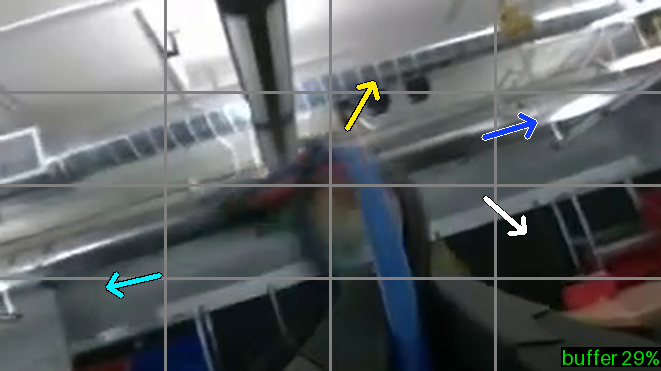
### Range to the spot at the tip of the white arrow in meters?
About 4.87 metres

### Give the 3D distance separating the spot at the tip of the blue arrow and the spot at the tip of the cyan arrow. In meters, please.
About 3.61 metres

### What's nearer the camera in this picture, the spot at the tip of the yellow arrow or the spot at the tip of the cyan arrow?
The spot at the tip of the yellow arrow

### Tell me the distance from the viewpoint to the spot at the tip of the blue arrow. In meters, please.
About 5.07 metres

